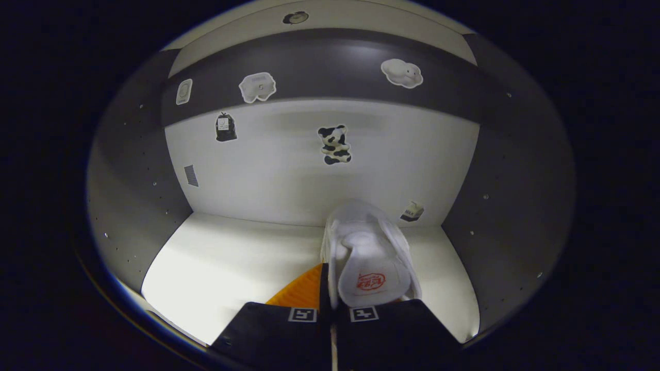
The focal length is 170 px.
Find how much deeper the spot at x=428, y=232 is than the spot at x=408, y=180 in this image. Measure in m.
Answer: 0.040 m
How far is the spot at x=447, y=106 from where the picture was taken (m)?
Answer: 0.133 m
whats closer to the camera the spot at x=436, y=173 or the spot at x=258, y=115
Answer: The spot at x=258, y=115
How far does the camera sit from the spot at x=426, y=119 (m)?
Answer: 0.148 m
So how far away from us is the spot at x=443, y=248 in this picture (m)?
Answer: 0.200 m
